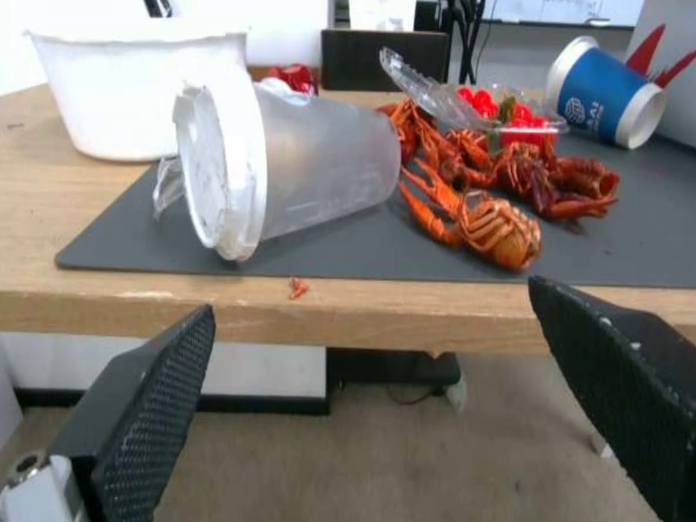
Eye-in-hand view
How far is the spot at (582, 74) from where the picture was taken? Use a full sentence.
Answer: In this image, the depth of the spot at (582, 74) is roughly 50.3 cm.
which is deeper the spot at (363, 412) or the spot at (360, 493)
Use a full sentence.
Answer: Ranking the spot at (363, 412) and the spot at (360, 493) by depth, the farther comes out as the spot at (363, 412).
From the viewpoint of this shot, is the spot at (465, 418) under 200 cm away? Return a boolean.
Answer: true
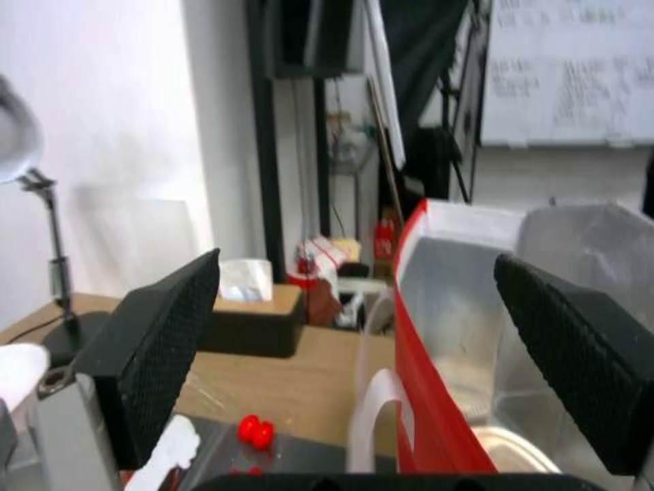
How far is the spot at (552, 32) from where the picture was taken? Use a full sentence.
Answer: In this image, the depth of the spot at (552, 32) is roughly 207.1 cm.
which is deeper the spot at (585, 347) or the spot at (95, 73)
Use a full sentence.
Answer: Ranking the spot at (585, 347) and the spot at (95, 73) by depth, the farther comes out as the spot at (95, 73).
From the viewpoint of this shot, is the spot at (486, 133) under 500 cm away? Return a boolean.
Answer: true
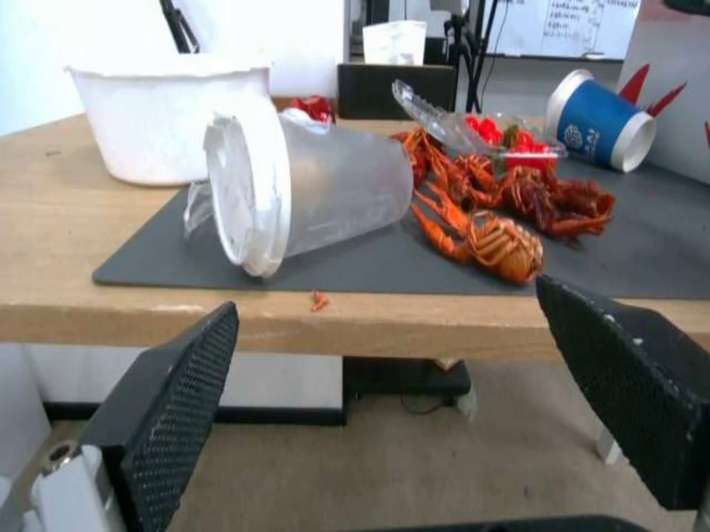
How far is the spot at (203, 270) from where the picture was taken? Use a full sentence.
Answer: In this image, the depth of the spot at (203, 270) is roughly 26.3 cm.
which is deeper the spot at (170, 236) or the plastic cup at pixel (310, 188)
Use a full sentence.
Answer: Ranking the spot at (170, 236) and the plastic cup at pixel (310, 188) by depth, the farther comes out as the spot at (170, 236).
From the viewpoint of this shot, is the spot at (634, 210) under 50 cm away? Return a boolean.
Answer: true
